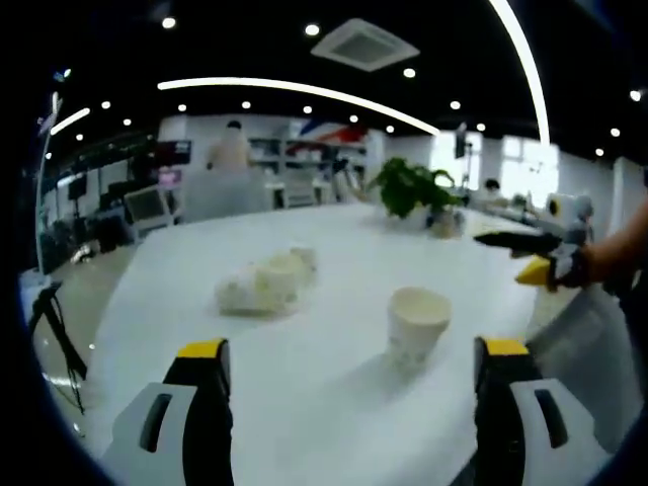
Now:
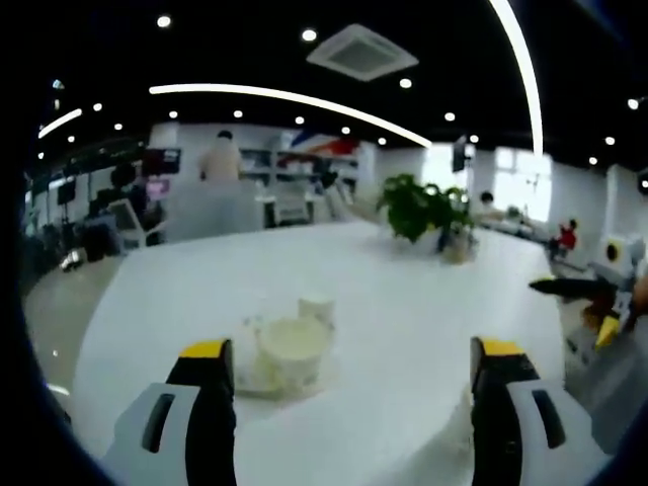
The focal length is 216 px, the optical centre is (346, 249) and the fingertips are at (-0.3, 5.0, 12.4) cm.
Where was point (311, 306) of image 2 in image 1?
[303, 260]
